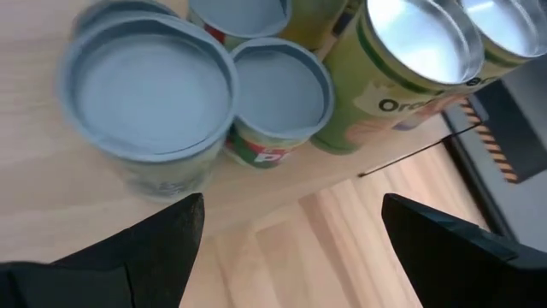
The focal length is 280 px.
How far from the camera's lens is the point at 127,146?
9.6cm

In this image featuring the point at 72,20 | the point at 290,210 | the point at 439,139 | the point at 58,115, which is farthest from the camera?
the point at 290,210

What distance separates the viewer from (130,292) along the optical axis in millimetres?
59

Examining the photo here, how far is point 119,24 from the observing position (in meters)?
0.107

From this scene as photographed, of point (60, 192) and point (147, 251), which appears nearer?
point (147, 251)

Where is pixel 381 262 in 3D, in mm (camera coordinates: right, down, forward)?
(139, 136, 352)

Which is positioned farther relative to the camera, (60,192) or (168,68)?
(60,192)

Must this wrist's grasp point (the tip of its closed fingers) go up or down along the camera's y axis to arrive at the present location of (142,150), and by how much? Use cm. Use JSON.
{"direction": "up", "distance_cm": 2.1}

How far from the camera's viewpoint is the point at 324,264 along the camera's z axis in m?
0.332

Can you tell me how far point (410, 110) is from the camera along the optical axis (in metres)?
0.159

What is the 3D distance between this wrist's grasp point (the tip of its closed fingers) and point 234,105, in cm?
4.6

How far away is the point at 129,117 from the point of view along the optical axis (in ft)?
0.338

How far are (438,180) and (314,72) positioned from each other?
0.355 metres

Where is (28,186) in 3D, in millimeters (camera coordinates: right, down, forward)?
(-136, 17, 153)

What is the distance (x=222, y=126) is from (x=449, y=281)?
87mm

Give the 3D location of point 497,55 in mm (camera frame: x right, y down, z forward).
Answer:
(125, -56, 152)

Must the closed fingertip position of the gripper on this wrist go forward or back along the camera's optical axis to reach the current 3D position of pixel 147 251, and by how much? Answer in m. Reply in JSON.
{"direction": "back", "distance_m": 0.044}

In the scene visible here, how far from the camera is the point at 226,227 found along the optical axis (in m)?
0.176

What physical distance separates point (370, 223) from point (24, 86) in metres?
0.370

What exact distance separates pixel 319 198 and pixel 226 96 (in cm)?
26.8

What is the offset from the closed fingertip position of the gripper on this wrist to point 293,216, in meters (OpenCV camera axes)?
(0.015, 0.056, 0.232)

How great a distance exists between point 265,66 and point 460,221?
0.397ft

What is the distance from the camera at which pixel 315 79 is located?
0.547 ft

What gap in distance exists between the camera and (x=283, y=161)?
20.1cm

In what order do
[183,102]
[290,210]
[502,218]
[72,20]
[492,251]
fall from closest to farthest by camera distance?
[492,251], [183,102], [72,20], [290,210], [502,218]

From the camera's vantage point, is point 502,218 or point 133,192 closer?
point 133,192

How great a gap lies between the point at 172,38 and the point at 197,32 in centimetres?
1.1
